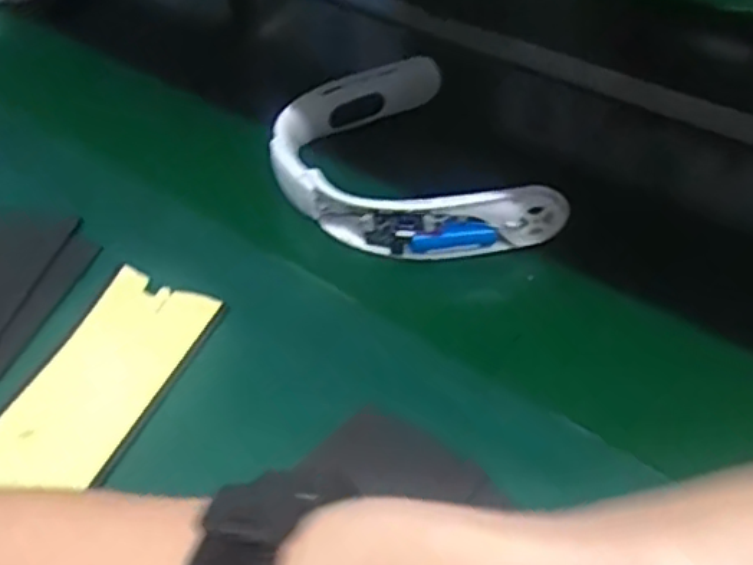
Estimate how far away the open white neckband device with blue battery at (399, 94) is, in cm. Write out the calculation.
Edges: (284, 193), (564, 195)
Actual span ~ 21.9 cm
Apparent span = sqrt((564 - 284)**2 + (195 - 193)**2) = 280 px
Focal length ~ 800 px
Depth = focal length * actual span / apparent span = 800 * 21.9 / 280 = 62.6 cm
